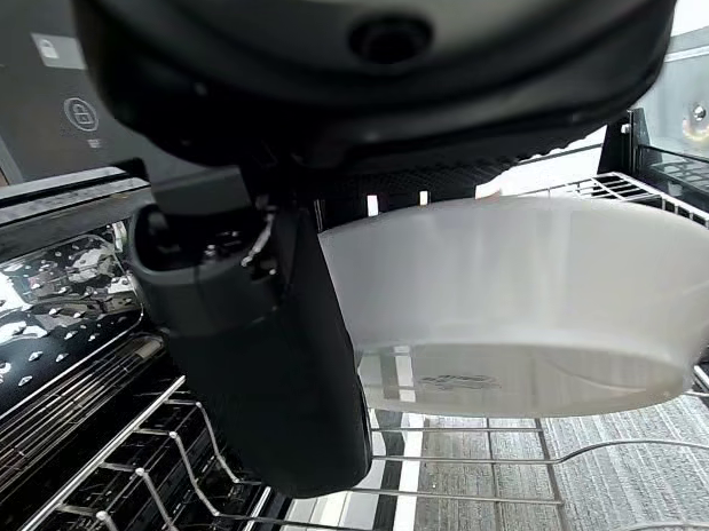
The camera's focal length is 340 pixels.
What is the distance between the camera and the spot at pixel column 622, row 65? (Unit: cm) 4.6 cm
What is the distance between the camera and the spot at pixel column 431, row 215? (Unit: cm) 8.5 cm
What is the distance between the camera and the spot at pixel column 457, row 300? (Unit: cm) 8.6 cm
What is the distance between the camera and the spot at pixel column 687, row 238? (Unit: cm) 8.5 cm
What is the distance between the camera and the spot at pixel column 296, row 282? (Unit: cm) 6.0 cm
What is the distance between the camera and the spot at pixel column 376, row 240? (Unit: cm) 8.6 cm
